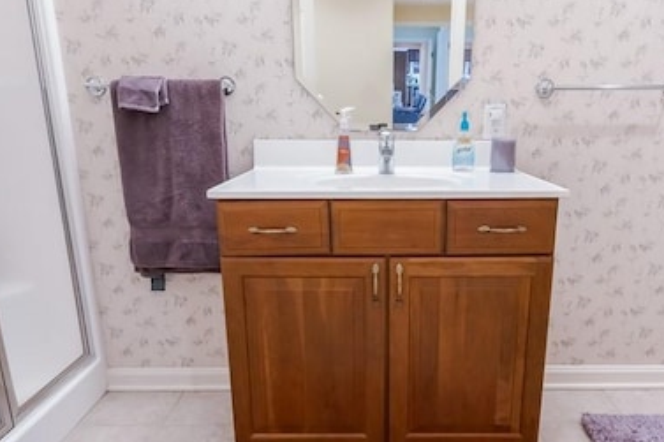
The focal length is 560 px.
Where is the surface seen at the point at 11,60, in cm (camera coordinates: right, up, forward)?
(-96, 48, 181)

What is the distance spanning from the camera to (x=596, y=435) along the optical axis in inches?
66.7

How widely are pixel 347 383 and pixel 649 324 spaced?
1220mm

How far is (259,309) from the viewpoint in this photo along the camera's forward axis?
148 centimetres

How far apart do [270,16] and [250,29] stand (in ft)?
0.24

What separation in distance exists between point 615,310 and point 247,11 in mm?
1644

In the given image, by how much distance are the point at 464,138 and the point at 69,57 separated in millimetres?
1301

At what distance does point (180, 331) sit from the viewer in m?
2.10

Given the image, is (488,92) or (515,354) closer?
(515,354)

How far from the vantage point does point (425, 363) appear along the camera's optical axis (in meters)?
1.47

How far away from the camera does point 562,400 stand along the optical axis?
1938mm

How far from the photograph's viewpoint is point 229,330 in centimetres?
149

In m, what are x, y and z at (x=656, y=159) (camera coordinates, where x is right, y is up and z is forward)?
(1.11, 0.21, 1.82)

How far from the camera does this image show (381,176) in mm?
1736

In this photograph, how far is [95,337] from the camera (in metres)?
2.09

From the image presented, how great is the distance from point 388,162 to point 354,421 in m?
0.80

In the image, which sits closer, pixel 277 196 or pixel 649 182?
pixel 277 196

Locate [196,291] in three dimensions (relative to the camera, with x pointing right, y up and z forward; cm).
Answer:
(-49, -26, 206)

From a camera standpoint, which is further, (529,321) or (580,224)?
(580,224)

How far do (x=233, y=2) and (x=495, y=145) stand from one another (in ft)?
3.11

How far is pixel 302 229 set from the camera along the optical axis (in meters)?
1.43
